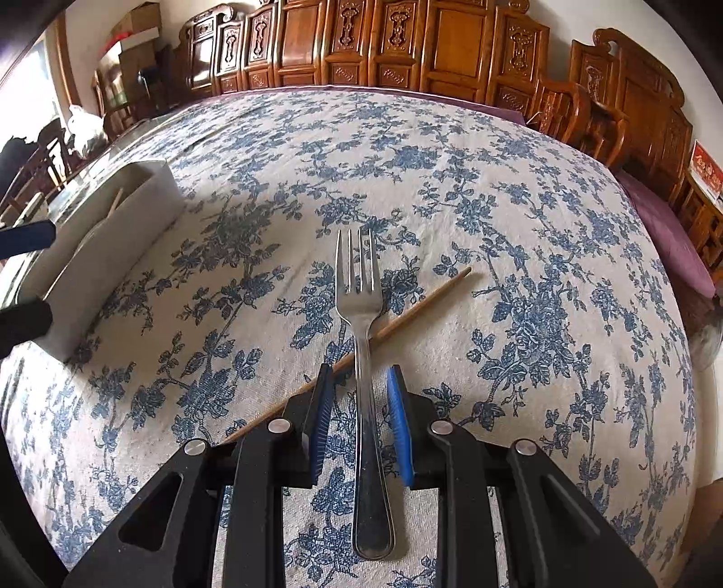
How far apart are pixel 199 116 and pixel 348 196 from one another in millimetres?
553

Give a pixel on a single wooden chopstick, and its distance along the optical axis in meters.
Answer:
[420, 308], 0.159 meters

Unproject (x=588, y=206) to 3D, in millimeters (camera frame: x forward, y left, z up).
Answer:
(234, -274, 118)

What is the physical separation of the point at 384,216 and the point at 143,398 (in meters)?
0.211

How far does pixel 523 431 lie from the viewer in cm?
11.6

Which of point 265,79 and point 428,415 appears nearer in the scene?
point 428,415

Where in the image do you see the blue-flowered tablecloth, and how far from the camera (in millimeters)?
(497, 217), 208 millimeters

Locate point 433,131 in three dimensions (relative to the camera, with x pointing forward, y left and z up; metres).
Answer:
(0.314, -0.099, 0.234)

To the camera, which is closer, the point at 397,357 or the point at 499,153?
the point at 397,357

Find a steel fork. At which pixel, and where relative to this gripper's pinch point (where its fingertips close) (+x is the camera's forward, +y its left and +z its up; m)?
(364, 291), offset (0.033, -0.002, 0.045)

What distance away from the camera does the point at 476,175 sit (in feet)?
0.812

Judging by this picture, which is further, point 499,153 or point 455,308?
point 499,153

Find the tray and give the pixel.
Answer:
(113,253)

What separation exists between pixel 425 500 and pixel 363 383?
0.212 ft

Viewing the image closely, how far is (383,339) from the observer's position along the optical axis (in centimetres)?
14.8

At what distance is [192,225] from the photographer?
21.0 centimetres

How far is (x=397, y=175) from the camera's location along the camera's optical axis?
241mm

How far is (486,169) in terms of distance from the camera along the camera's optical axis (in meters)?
0.257

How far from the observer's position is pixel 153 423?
0.385ft

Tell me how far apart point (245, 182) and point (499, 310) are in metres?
0.252

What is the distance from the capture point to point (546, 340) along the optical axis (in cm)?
14.4
